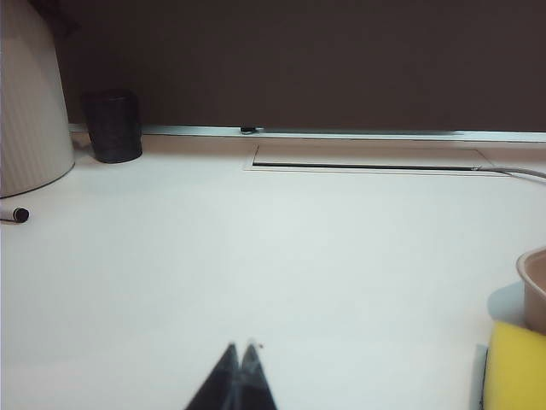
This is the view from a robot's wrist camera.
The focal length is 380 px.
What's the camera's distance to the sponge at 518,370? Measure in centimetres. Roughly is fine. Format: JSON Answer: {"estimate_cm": 24}
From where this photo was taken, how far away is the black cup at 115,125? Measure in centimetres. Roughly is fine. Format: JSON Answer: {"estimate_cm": 57}
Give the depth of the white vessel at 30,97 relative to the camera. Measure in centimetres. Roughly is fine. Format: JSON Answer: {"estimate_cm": 47}
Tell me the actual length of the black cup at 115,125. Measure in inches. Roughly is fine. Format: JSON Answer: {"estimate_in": 4}
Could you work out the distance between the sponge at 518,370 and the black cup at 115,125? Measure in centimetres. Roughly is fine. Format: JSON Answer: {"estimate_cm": 55}
